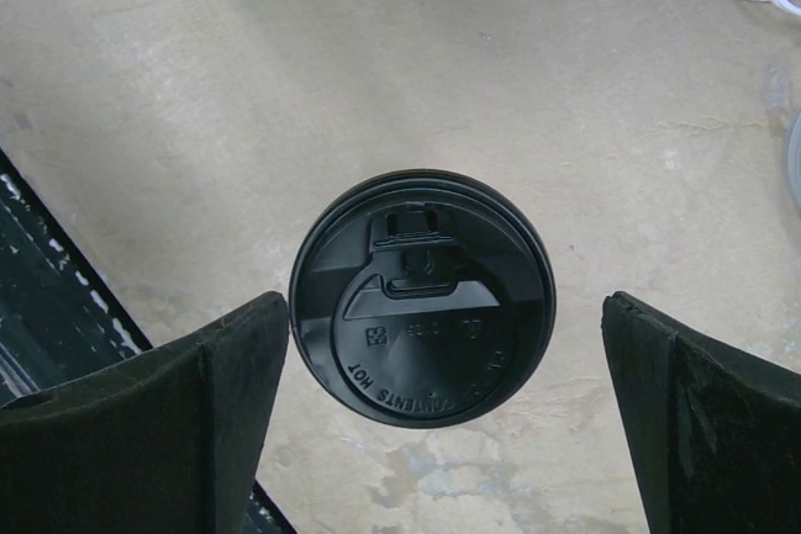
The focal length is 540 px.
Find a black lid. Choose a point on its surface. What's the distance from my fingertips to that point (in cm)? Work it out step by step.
Where the fingertips would meet: pixel (444, 301), depth ≈ 15.0 cm
Black lid: pixel (423, 299), depth ≈ 16.9 cm
Forward = object depth − fingertip depth = 16.9 − 15.0 = 1.9 cm
Right of the fingertips ≈ -0.7 cm
Down from the fingertips ≈ 0.1 cm
Distance = √(forward² + right² + down²) = √(1.9² + (-0.7)² + 0.1²) = 2.0 cm
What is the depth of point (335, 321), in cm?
17.0
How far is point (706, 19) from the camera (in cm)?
26.5
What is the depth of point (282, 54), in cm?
26.3
